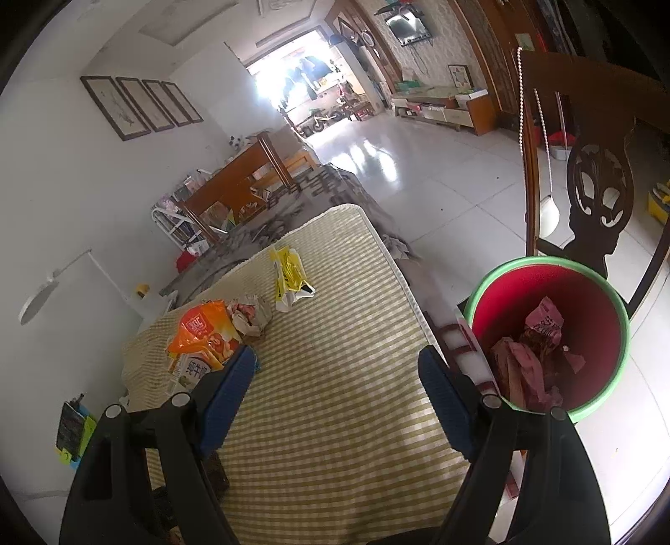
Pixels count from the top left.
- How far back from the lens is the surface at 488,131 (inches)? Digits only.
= 74.0
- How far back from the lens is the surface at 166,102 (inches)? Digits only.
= 66.7
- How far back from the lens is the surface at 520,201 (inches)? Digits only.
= 47.9
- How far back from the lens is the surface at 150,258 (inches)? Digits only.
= 39.7
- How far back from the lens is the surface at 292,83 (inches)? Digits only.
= 154.6
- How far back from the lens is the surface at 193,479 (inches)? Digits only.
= 1.6
